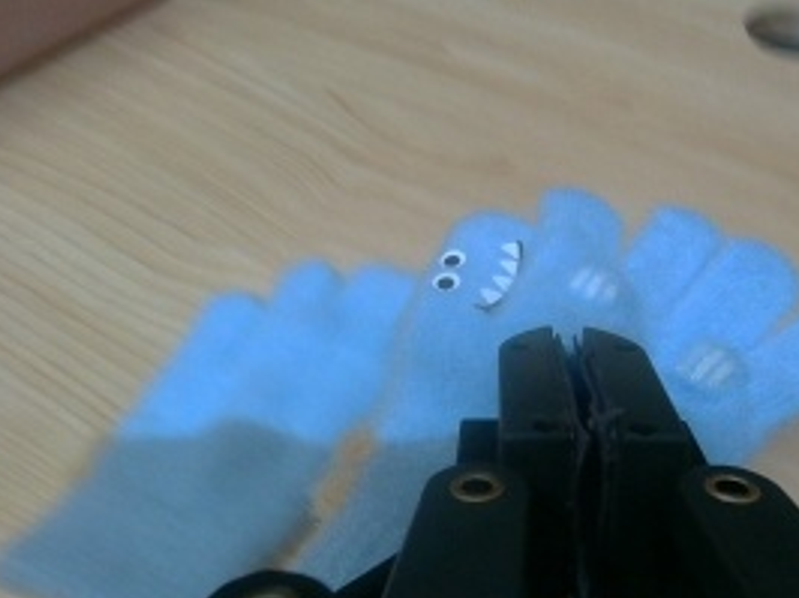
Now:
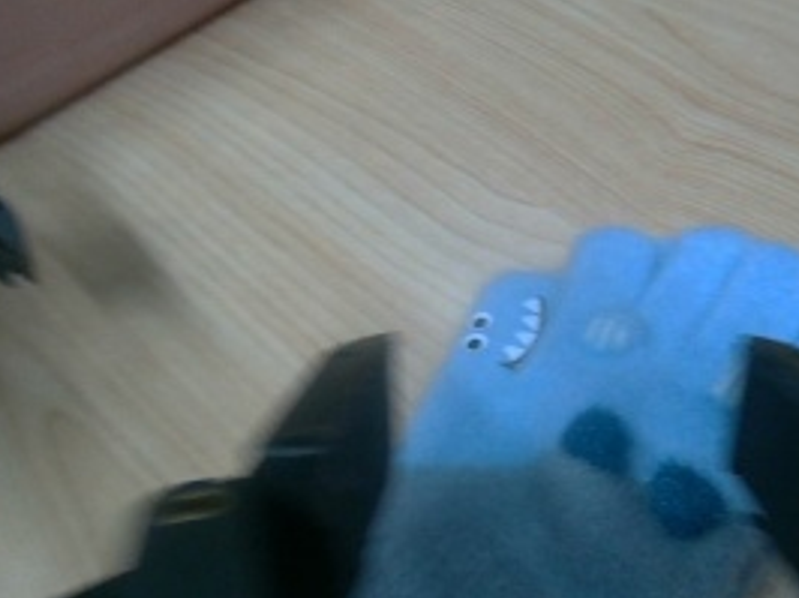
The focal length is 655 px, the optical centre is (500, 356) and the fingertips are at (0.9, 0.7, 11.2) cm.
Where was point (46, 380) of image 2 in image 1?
out of view
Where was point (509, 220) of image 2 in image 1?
[202, 260]
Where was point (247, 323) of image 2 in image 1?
out of view
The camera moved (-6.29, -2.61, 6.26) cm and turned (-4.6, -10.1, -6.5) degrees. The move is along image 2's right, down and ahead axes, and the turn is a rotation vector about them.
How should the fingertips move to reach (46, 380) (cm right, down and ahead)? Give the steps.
Match in image 1: out of view, so can't triangulate
Depth: about 17.2 cm
Right of the camera = (x - centre x) * depth / focal length = (46 - 500) * 17.2 / 655 = -11.9 cm
Down from the camera = (y - centre y) * depth / focal length = (380 - 356) * 17.2 / 655 = 0.6 cm
Offset = (right, down, depth) - fingertips = (-11.9, 0.6, 17.2) - (0.9, 0.7, 11.2) = (-12.8, -0.1, 6.0) cm
Is that point where the fingertips would close? no
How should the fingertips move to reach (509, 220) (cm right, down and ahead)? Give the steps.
Match in image 1: (202, 260)
Lens distortion: small
Without the rotation = (202, 260) rotated by (4.6, 10.1, 6.5) degrees = (343, 187)
Disparity in x = 343 - 509 = -166 px
Pixels from centre = 343 - 500 = -157 px
Depth = (focal length * move right - pixels from centre * move ahead) / disparity = (655 * (-6.29) - (-157) * 6.26) / (-166) = (-4119.95 - (-982.82)) / (-166) = -3137.13 / (-166) = 18.9 cm
Right of the camera = (x - centre x) * depth / focal length = (509 - 500) * 18.9 / 655 = 0.3 cm
Down from the camera = (y - centre y) * depth / focal length = (220 - 356) * 18.9 / 655 = -3.9 cm
Offset = (right, down, depth) - fingertips = (0.3, -3.9, 18.9) - (0.9, 0.7, 11.2) = (-0.6, -4.6, 7.7) cm
Is that point where the fingertips would close? no
